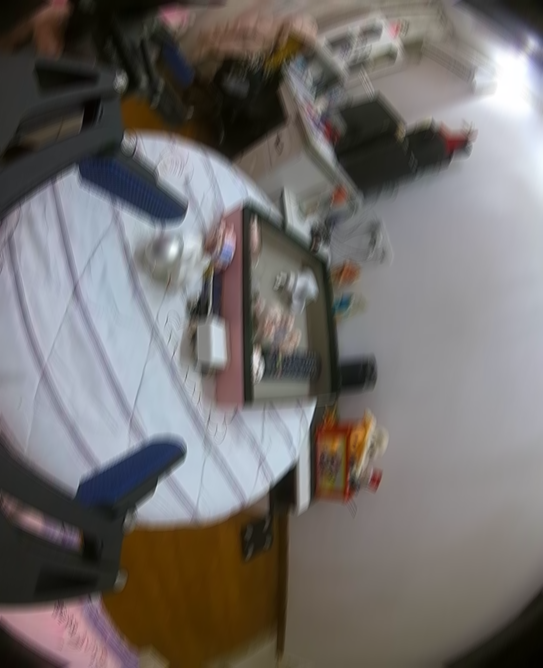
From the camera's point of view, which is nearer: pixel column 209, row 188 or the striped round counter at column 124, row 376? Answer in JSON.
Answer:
{"estimate": "striped round counter at column 124, row 376"}
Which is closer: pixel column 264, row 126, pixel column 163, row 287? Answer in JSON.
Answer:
{"estimate": "pixel column 163, row 287"}
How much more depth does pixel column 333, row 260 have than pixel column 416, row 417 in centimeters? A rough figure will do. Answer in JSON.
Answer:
{"estimate_cm": 41}
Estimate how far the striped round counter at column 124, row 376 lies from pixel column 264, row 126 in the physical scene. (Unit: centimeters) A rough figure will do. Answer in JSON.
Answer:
{"estimate_cm": 194}
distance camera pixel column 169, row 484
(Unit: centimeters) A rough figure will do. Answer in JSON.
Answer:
{"estimate_cm": 23}
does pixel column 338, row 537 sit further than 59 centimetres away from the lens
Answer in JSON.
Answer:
{"estimate": true}
